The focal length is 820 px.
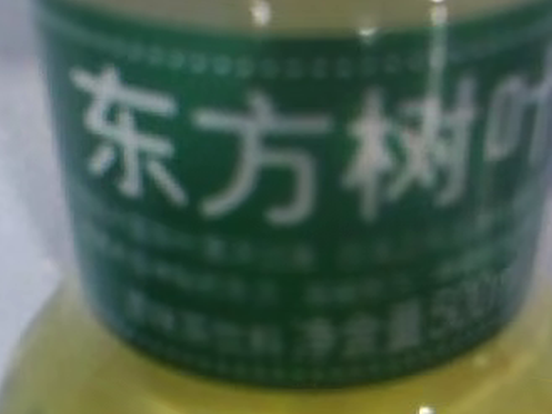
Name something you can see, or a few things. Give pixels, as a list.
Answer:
- green label (306, 158)

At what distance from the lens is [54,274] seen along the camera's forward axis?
0.386ft

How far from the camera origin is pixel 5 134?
0.106 meters

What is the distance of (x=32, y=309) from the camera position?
12.2cm

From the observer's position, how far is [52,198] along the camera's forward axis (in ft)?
0.364

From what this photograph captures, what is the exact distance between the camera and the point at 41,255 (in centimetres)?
11.6

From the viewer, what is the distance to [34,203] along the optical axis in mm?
111

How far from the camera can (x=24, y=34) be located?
98mm
